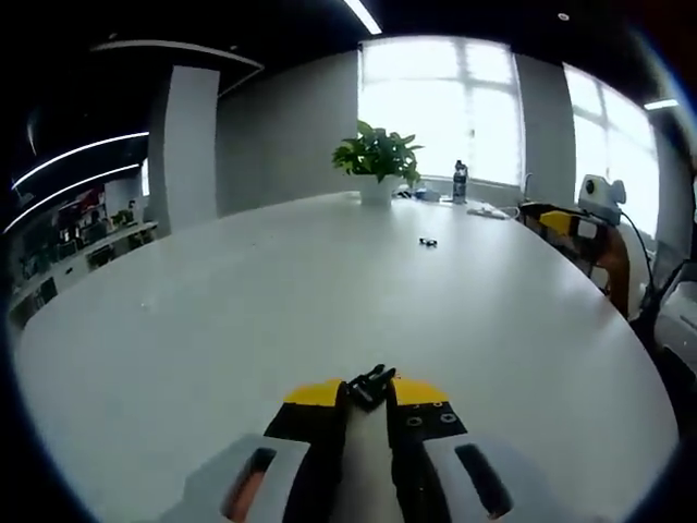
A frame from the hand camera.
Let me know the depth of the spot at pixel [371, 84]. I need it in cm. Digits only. 211.9
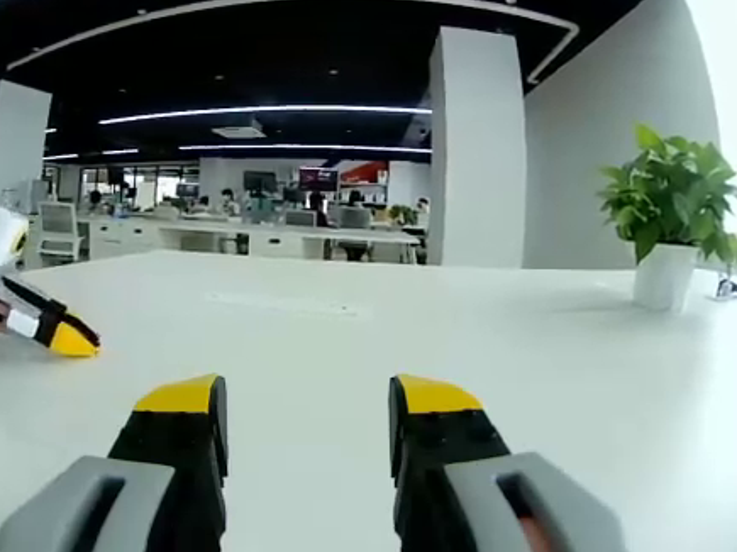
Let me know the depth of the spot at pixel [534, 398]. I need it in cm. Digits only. 30.6
